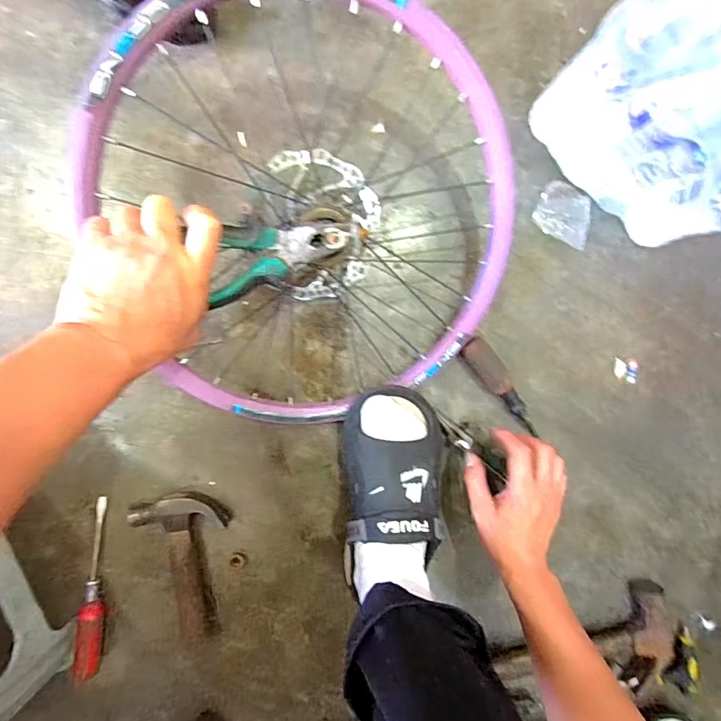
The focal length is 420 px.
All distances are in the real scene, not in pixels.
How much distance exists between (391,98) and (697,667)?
2.783 ft

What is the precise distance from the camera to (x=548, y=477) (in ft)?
1.487

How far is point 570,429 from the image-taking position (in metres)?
0.550

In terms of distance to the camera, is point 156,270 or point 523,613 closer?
point 156,270

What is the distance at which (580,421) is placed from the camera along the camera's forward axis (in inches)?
21.66

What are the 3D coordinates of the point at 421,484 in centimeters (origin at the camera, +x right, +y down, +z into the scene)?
(6.6, 13.5, 45.5)

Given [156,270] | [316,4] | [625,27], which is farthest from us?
[316,4]

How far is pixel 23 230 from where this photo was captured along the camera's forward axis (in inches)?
18.00

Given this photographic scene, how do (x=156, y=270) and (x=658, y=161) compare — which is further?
(x=658, y=161)

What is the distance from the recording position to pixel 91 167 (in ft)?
1.143

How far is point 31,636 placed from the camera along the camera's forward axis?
427 mm

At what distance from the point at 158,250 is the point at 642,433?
0.615 m

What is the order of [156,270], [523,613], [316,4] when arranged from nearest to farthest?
[156,270]
[523,613]
[316,4]

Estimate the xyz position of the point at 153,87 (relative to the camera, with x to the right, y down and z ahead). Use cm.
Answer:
(-22.3, -29.3, 45.1)

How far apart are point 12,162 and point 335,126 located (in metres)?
0.351

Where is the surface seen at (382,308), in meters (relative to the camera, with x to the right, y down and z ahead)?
(0.027, -0.064, 0.509)

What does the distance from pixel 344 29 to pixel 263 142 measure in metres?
0.151

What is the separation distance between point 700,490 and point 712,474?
27mm

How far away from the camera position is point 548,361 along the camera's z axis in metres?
0.536

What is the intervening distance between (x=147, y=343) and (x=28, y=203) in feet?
0.992

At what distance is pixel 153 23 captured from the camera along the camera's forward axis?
320 mm

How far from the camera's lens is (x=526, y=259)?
52.3 centimetres

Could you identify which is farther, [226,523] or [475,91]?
[226,523]
